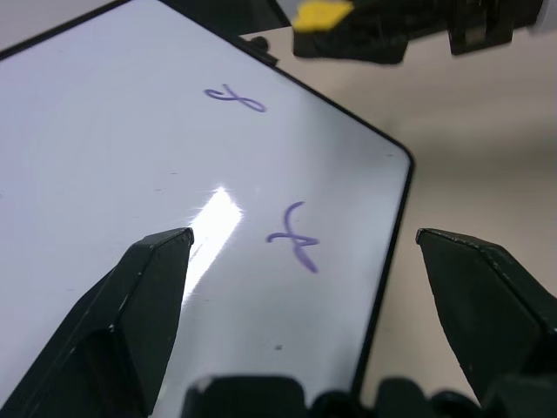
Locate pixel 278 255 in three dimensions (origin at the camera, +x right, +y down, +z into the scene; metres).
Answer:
(0.000, 0.020, 0.151)

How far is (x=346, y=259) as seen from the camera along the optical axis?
0.527 ft

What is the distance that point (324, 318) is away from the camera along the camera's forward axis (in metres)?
0.141

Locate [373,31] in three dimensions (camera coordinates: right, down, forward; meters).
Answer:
(0.047, -0.088, 0.168)

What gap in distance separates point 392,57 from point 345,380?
0.159m

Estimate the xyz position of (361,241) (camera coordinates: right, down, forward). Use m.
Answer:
(0.041, 0.015, 0.170)

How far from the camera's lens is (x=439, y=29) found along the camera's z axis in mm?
165

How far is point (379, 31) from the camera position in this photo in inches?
6.57

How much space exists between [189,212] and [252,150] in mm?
52

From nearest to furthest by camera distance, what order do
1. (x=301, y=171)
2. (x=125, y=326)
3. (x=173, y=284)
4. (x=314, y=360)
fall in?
1. (x=125, y=326)
2. (x=173, y=284)
3. (x=314, y=360)
4. (x=301, y=171)

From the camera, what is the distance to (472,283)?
0.078 meters

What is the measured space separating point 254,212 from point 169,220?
0.038m

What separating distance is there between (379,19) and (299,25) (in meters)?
0.048

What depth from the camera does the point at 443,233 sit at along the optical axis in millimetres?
93

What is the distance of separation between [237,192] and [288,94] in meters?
0.088

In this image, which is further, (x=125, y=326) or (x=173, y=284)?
(x=173, y=284)

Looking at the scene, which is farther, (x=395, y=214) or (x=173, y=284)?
(x=395, y=214)

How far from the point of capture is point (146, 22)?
20.7 centimetres

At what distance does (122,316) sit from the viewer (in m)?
0.061

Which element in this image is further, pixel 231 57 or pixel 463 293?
pixel 231 57

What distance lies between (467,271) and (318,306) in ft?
0.242

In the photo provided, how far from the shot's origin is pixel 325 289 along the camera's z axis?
14.8 centimetres

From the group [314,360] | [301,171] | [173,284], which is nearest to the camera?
[173,284]
